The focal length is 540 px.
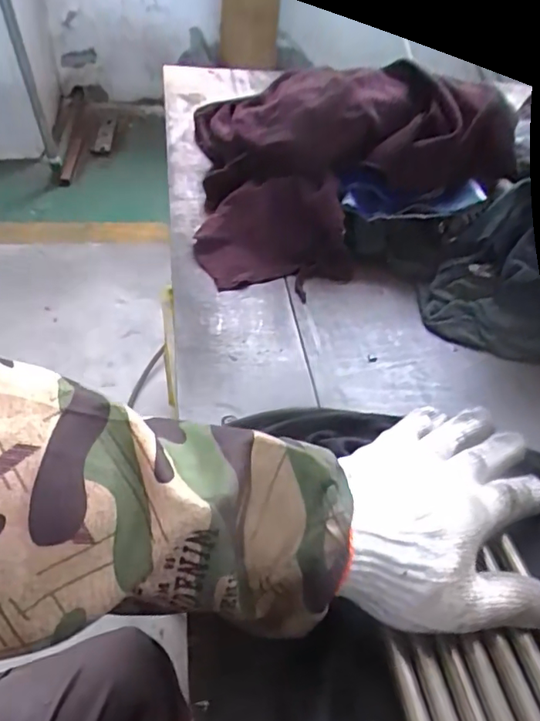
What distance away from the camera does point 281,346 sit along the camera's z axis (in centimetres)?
44.7

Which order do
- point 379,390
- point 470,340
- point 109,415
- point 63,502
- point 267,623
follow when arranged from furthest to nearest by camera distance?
point 470,340, point 379,390, point 267,623, point 109,415, point 63,502

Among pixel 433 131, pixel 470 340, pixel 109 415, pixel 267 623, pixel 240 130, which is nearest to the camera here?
pixel 109 415

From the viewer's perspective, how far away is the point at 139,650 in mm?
468

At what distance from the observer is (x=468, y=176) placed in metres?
0.534

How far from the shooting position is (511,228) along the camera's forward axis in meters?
0.488

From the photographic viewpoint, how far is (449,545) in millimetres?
276

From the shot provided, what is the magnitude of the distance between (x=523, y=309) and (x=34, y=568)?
0.425 metres

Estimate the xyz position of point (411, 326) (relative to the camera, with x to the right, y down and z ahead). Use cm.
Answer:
(12.6, -3.1, 48.0)

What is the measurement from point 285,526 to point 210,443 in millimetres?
50

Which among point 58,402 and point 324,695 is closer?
point 58,402

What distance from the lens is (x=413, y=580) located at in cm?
26.7

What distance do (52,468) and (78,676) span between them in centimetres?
31.5

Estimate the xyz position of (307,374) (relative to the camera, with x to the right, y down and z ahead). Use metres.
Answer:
(0.030, 0.011, 0.430)

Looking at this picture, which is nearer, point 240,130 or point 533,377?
point 533,377

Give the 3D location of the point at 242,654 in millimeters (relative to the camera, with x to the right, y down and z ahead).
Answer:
(-14, 154, 283)

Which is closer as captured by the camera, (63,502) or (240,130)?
(63,502)

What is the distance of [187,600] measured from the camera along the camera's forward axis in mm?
230

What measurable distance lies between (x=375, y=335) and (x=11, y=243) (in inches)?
53.24

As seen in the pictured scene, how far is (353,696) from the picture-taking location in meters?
0.271

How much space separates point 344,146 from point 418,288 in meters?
0.163

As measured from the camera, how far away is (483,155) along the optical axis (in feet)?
1.731

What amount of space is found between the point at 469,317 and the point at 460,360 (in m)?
0.045
